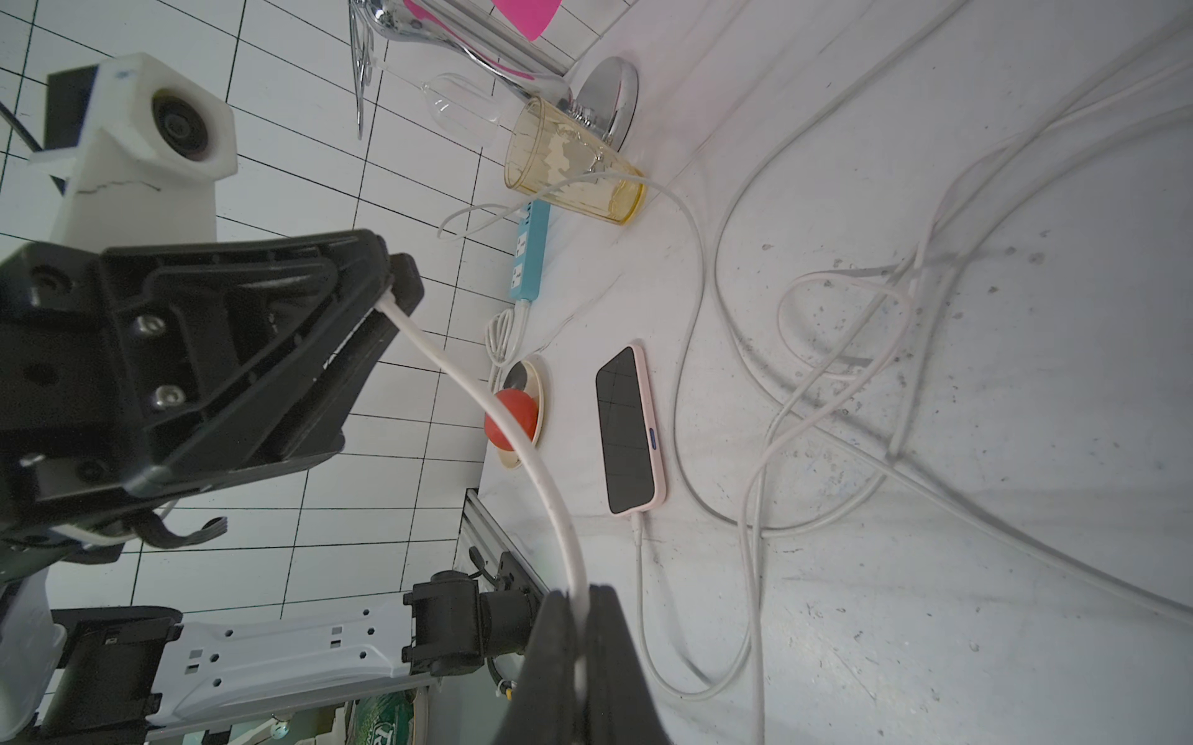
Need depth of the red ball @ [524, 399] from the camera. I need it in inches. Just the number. 22.8
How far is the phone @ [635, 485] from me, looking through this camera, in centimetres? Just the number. 38.5
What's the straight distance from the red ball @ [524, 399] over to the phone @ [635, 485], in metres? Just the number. 0.241
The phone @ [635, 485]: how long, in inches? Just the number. 5.9
